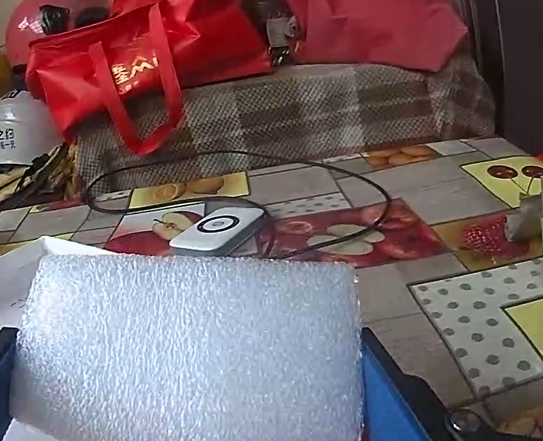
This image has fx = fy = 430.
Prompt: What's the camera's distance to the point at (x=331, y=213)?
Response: Roughly 43.9 centimetres.

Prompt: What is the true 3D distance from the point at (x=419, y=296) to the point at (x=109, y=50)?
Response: Roughly 58.7 centimetres.

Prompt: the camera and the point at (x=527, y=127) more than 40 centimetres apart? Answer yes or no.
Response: Yes.

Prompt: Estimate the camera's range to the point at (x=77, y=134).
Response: Roughly 66.1 centimetres.

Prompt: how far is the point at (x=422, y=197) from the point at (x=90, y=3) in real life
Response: Roughly 70.1 centimetres.

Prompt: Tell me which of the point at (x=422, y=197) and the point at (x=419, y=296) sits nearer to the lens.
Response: The point at (x=419, y=296).

